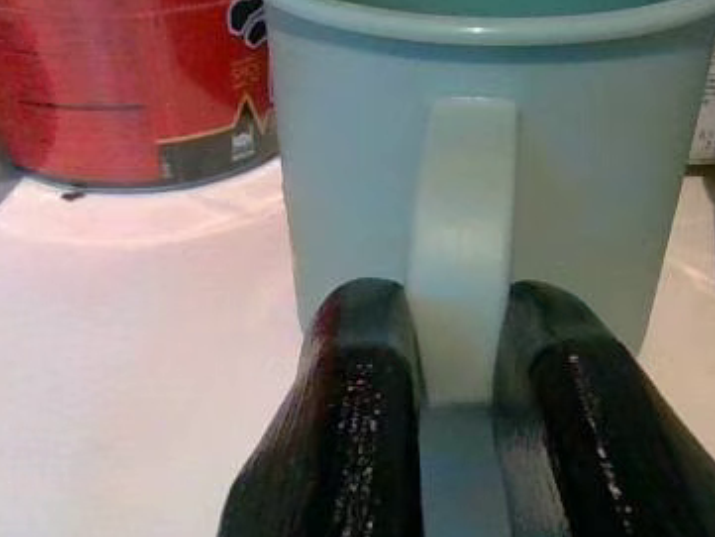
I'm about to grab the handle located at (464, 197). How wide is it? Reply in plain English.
The true width of the handle located at (464, 197) is 1.1 cm.
